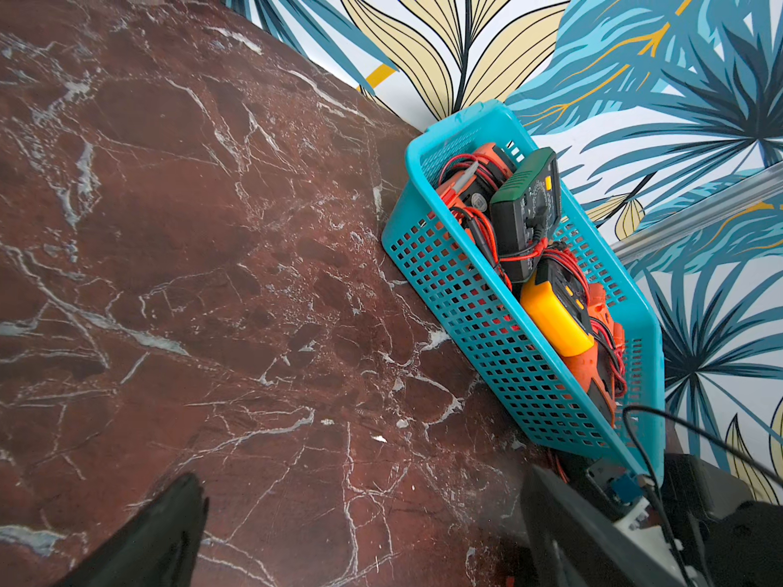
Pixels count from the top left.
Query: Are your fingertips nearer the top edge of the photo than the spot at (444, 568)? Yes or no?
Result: Yes
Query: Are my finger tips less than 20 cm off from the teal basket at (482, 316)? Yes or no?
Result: No
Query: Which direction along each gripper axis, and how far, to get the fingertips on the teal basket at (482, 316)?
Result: 10.9 cm to the right, 6.8 cm down, 20.5 cm forward
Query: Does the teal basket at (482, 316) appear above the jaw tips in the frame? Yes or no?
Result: Yes
